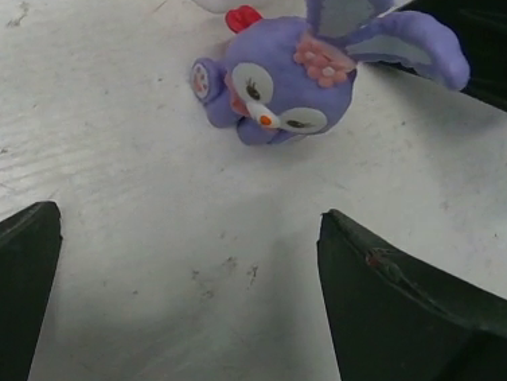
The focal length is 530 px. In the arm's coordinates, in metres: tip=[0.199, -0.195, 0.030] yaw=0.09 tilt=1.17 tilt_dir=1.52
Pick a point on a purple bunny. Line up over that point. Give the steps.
Purple bunny: pixel (280, 85)
Spot straight below the gripper: (172, 226)
Gap right in the picture ~ 0.015 m
Gap up in the picture ~ 0.030 m
Picture right, in the arm's axes = (cos(yaw), sin(yaw)) = (cos(0.09), sin(0.09)) = (0.996, 0.090)
Picture up, in the arm's axes = (-sin(yaw), cos(yaw)) = (-0.090, 0.996)
Move = gap right * picture right + gap up * picture up = 0.015 * (0.996, 0.090) + 0.030 * (-0.090, 0.996) = (0.012, 0.031) m
Goal = tip + move = (0.199, -0.195) + (0.012, 0.031) = (0.211, -0.164) m
Length of the move = sqrt(0.012**2 + 0.031**2) = 0.033 m
Already lined up (within 0.02 m)? 0.033 >= 0.02, so no
